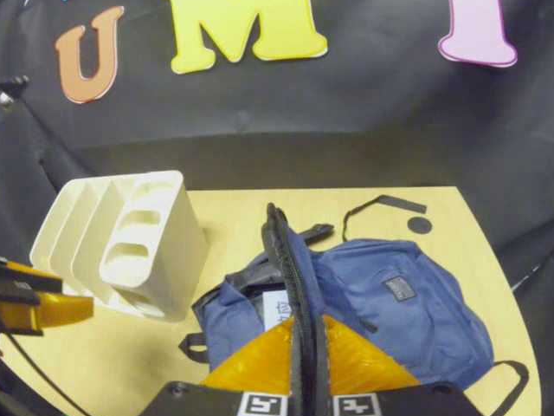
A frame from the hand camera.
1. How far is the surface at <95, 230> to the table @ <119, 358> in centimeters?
Close to 26.4 cm.
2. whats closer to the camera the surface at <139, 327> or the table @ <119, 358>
It looks like the table @ <119, 358> is nearer.
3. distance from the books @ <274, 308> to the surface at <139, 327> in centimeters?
They're about 27.0 cm apart.
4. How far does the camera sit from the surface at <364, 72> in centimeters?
49.0 cm from the camera.
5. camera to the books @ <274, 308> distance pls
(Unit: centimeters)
The books @ <274, 308> sits about 42.5 cm away.
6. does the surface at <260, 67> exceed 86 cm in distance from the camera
No
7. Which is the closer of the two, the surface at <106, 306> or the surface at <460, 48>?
It looks like the surface at <460, 48> is nearer.
